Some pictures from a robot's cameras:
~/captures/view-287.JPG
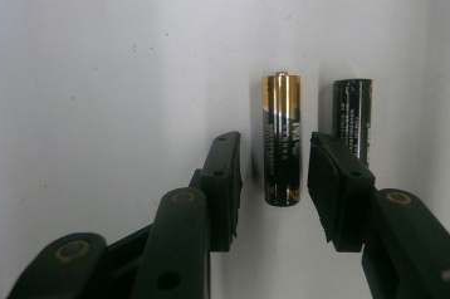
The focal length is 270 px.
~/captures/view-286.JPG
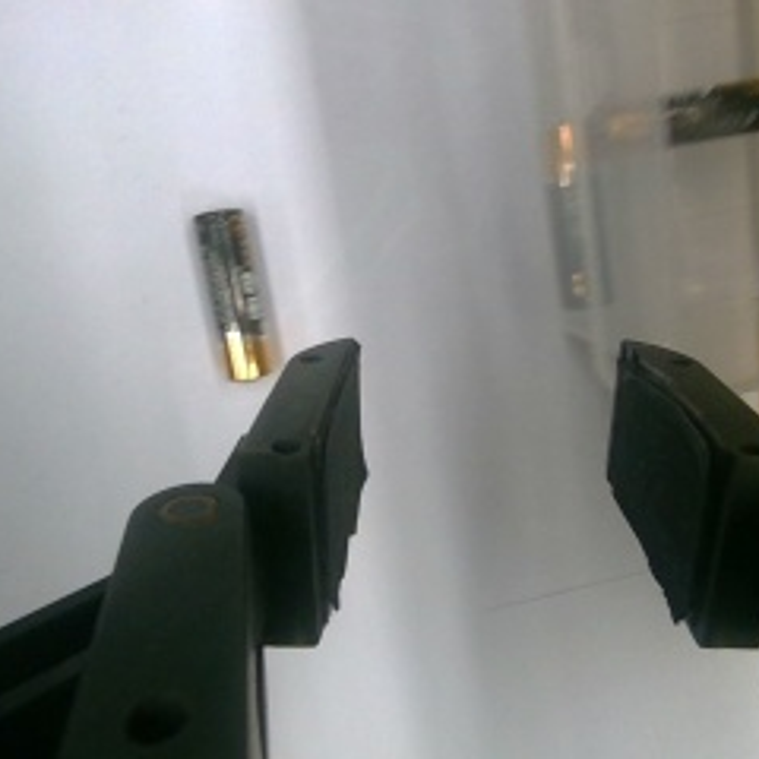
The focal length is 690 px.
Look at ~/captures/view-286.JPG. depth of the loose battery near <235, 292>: 19.6 cm
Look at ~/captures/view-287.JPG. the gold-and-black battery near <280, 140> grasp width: 1.2 cm
